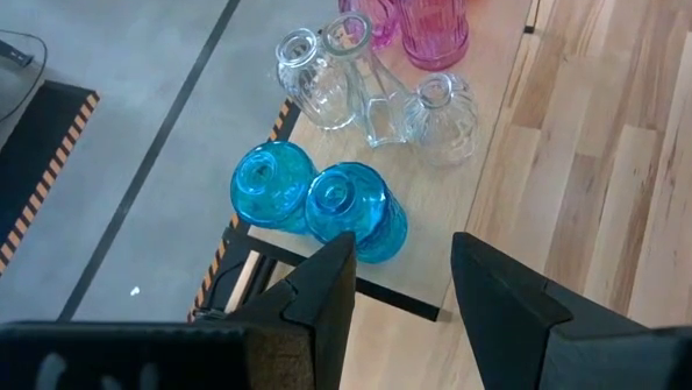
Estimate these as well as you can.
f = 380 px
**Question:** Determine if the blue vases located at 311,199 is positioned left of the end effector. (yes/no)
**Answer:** yes

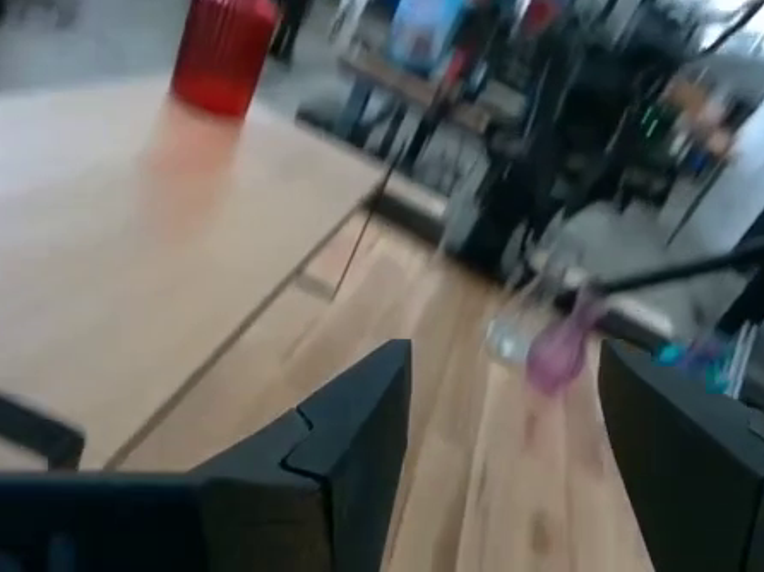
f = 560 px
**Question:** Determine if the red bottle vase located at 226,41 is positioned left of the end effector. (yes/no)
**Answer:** yes

